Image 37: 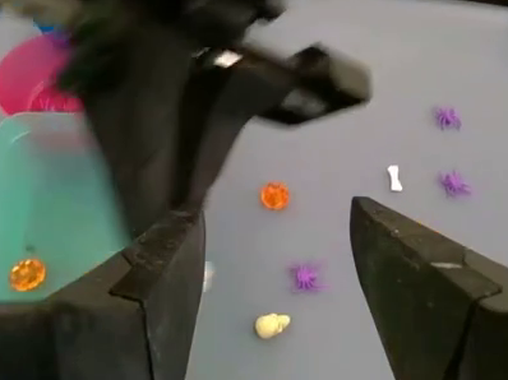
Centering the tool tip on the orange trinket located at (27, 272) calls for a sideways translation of 6 inches left.
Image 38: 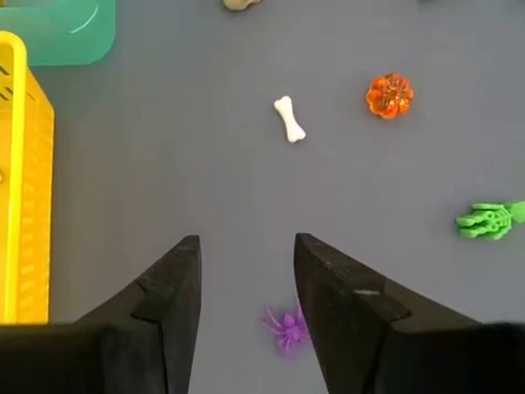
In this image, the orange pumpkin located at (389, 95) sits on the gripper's right.
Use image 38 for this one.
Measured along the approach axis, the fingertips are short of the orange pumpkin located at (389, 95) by 4 inches.
